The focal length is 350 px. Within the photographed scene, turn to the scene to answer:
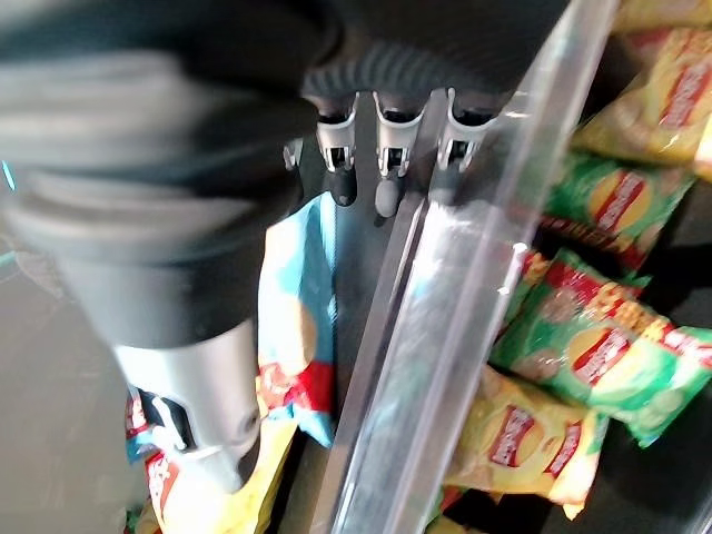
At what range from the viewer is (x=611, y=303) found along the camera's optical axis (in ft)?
1.025

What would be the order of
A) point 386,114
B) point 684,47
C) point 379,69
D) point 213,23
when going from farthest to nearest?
point 684,47, point 386,114, point 379,69, point 213,23

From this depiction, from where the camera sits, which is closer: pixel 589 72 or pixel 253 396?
pixel 253 396

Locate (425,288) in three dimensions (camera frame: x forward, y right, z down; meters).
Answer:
(0.157, 0.039, 0.002)

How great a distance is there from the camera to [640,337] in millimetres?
295

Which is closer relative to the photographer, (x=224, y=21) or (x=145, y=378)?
(x=224, y=21)

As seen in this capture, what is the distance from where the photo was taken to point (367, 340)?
17.3cm

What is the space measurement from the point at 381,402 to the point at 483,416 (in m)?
0.200

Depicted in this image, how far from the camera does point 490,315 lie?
14.7 cm

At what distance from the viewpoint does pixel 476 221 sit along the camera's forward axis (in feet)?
0.483

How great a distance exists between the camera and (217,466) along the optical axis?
82 mm

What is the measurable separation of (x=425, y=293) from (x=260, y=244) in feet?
0.350

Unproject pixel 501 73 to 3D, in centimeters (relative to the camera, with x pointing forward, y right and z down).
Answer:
(7.8, 3.6, -4.6)

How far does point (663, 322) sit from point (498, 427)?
162 millimetres

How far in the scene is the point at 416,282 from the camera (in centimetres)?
15.9

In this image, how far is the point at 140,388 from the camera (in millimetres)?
71

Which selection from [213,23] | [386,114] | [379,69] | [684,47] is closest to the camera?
[213,23]

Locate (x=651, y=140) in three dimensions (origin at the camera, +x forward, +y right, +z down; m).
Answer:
(0.320, 0.286, -0.131)

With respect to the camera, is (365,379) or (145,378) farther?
(365,379)

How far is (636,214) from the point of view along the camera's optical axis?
1.149 feet

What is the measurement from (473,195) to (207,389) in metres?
0.127

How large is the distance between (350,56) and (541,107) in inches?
4.48
